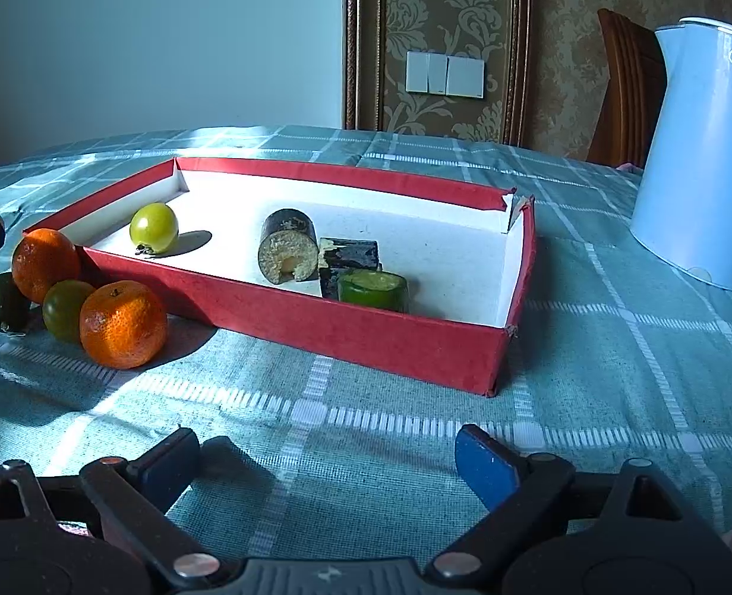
Query: Which of the surface at 306,210 or the surface at 121,3 is the shorter distance from the camera?
Result: surface at 306,210
Query: distance the surface at 558,163 and the surface at 451,278
(Unit: mm) No need to be exact. Leave out the unit.
Result: 451
Query: Less than 1000 mm from the camera: is that where the surface at 558,163 is?
Result: Yep
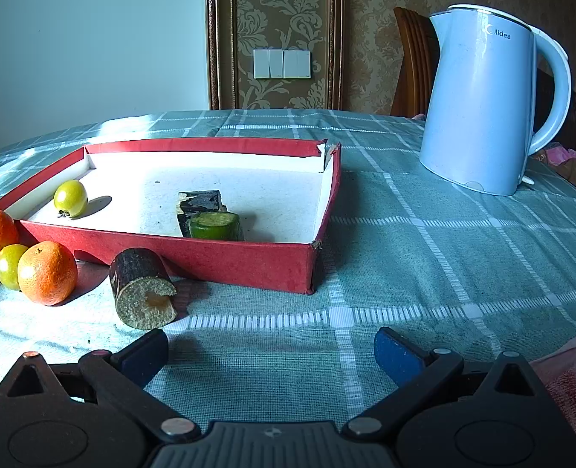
Query: Which of the surface at 76,93 or the surface at 414,128 is the shorter distance from the camera?
Result: surface at 414,128
Query: distance the surface at 427,374 and the surface at 102,215
(Unit: mm) No need to be exact. Leave out the unit.
Result: 282
Query: Less than 2000 mm from the camera: is that where the surface at 84,99 is?
Result: Yep
